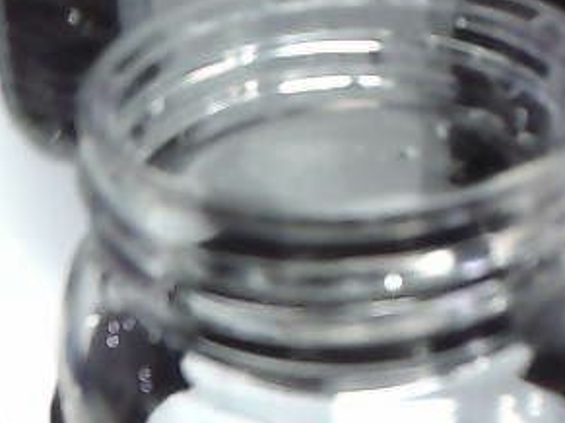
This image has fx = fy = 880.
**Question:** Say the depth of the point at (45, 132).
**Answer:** Roughly 20.6 cm from the viewpoint.

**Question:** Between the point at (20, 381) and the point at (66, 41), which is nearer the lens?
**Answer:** The point at (66, 41) is in front.

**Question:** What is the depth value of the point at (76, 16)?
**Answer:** Depth: 19.0 cm.

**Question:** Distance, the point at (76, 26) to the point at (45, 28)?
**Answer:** Roughly 0.7 cm.

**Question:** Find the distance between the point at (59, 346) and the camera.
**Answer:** Approximately 29.8 cm.

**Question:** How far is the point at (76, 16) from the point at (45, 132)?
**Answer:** About 3.0 cm.

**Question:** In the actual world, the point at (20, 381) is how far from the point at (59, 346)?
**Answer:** It comes to 1.6 cm.

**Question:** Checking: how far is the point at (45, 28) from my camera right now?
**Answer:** The depth is 19.3 cm.

